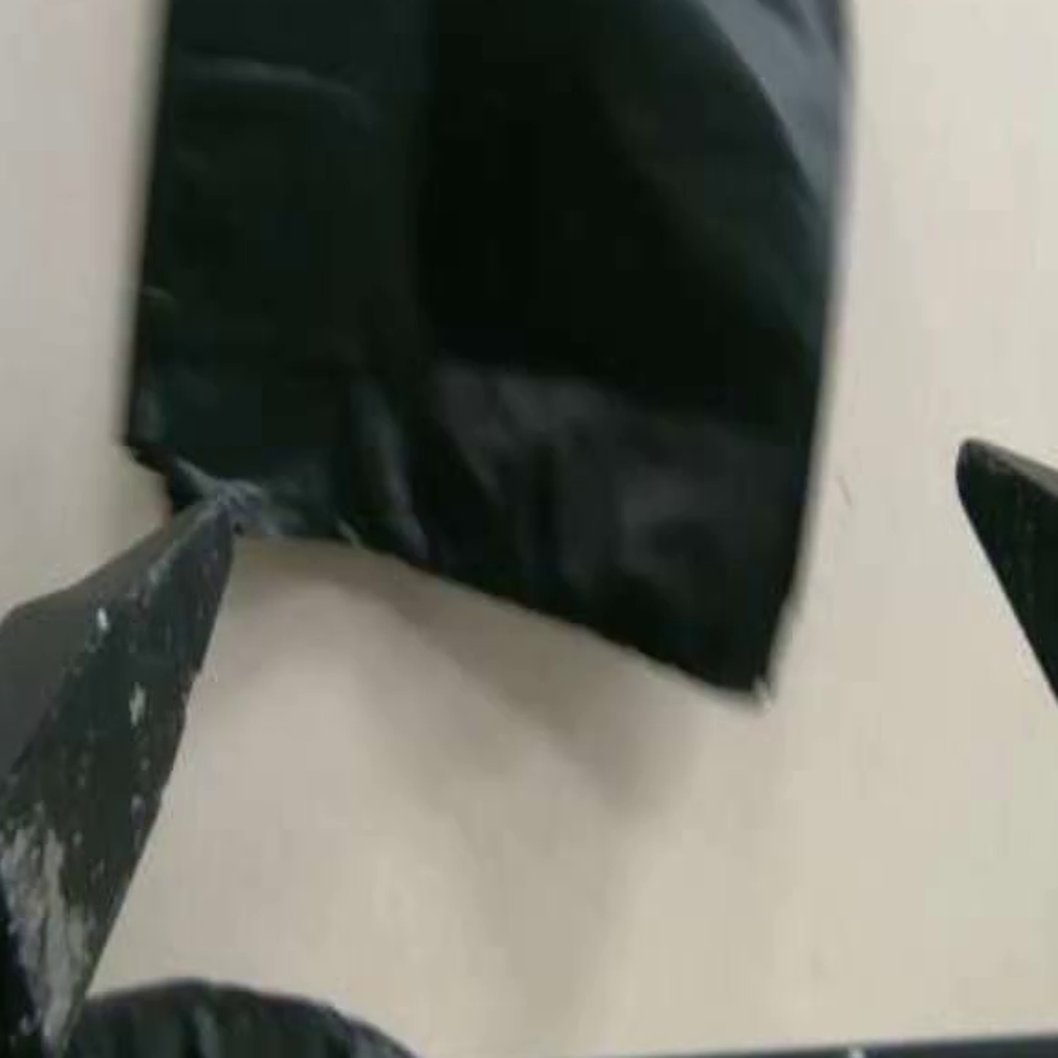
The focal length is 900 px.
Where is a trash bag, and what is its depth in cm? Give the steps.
Position in the image: (481, 321)
Edges: (152, 160), (835, 223)
Span in pixels = sqrt((835 - 152)^2 + (223 - 160)^2) = 686 px
True span: about 29.1 cm
Distance = focal length * true span / span in pixels = 900 * 29.1 / 686 = 38.2 cm
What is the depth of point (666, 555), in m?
0.35
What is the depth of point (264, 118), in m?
0.40
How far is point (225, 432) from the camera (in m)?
0.42
